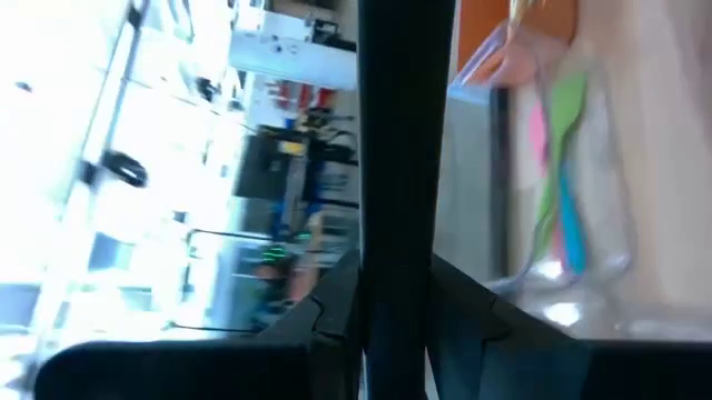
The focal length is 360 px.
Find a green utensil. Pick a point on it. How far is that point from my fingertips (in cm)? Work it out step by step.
Where the fingertips would meet: pixel (392, 266), depth ~ 11.0 cm
Green utensil: pixel (567, 98), depth ~ 38.7 cm
Forward = object depth - fingertip depth = 38.7 - 11.0 = 27.7 cm
Right of the fingertips ~ 21.6 cm
Down from the fingertips ~ -13.3 cm
Total distance = sqrt(forward**2 + right**2 + down**2) = sqrt(27.7**2 + 21.6**2 + (-13.3)**2) = 37.6 cm
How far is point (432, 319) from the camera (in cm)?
8.5
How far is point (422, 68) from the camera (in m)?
0.070
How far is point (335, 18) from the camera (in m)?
5.124
